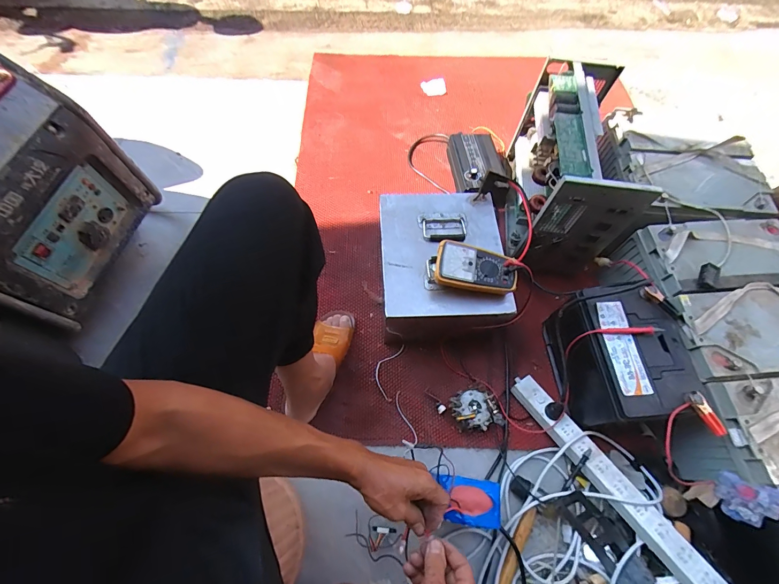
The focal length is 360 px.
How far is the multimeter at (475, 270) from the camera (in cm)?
73.0
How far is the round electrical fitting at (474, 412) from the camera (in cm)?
77.9
